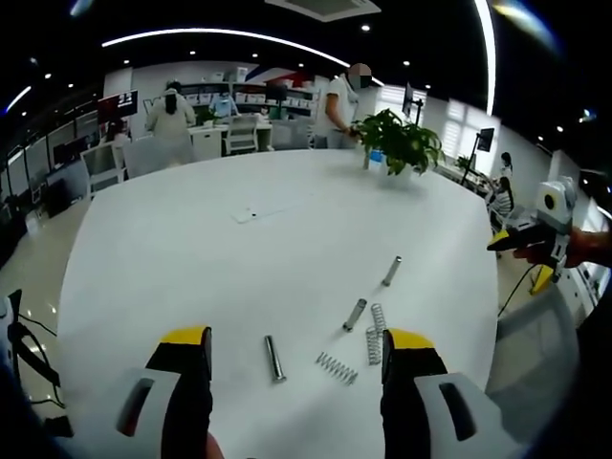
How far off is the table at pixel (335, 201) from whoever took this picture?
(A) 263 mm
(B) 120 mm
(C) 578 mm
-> C
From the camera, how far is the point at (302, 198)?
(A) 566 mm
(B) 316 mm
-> A
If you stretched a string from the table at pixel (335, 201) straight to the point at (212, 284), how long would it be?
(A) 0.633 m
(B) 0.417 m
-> B
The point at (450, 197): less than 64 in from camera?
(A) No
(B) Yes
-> B
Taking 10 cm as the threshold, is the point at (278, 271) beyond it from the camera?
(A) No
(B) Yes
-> B
